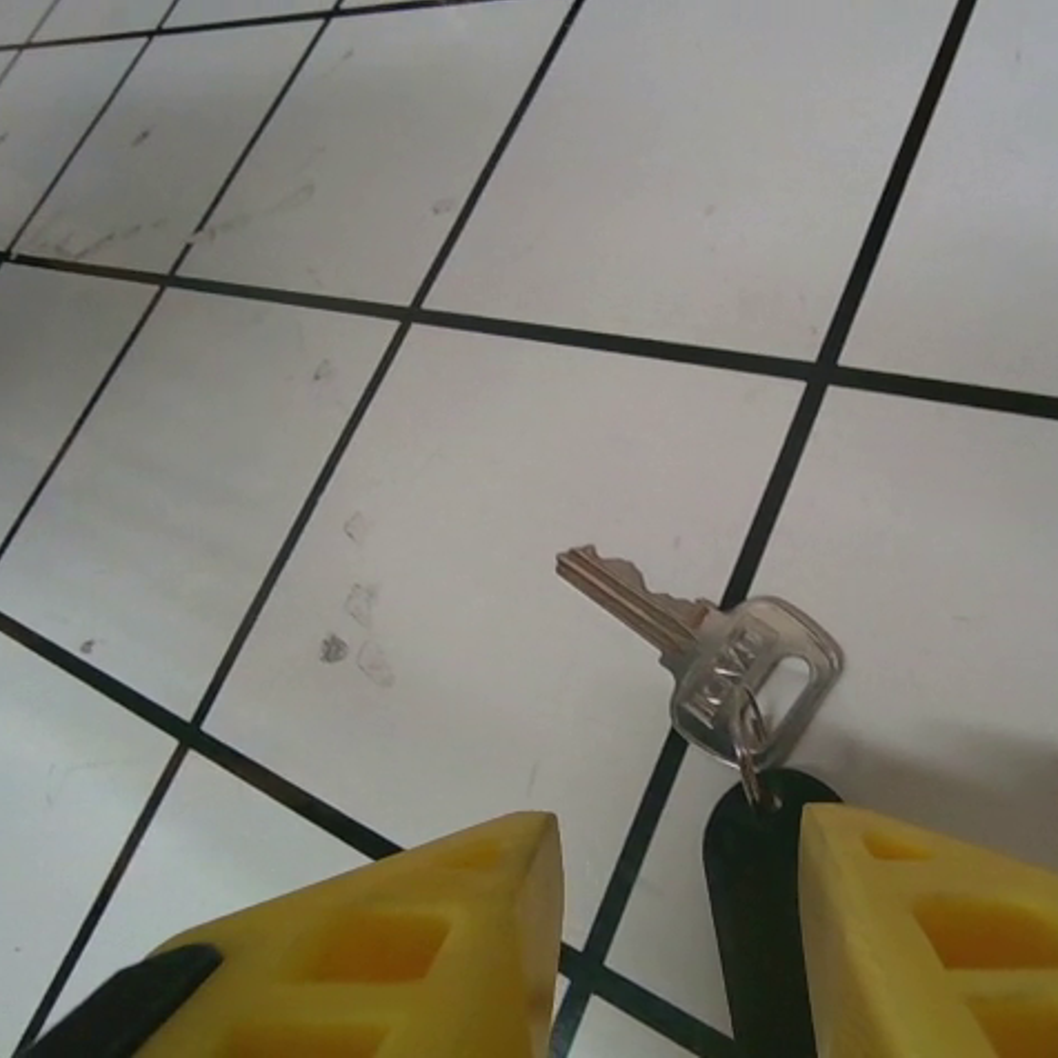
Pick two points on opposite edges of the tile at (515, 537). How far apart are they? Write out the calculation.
True span ≈ 9.4 cm
Edge pixels: (394, 837), (589, 355)
Span in pixels = √((589 - 394)² + (837 - 355)²) = 520 px
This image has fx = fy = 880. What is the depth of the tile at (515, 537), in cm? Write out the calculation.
Depth = focal length · true span / span in pixels = 880 · 9.4 / 520 = 15.9 cm
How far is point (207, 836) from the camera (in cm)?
16.2
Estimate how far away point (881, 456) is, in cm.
13.8
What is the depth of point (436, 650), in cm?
15.8
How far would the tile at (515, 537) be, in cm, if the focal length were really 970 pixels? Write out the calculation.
Depth = focal length · true span / span in pixels = 970 · 9.4 / 520 = 17.5 cm
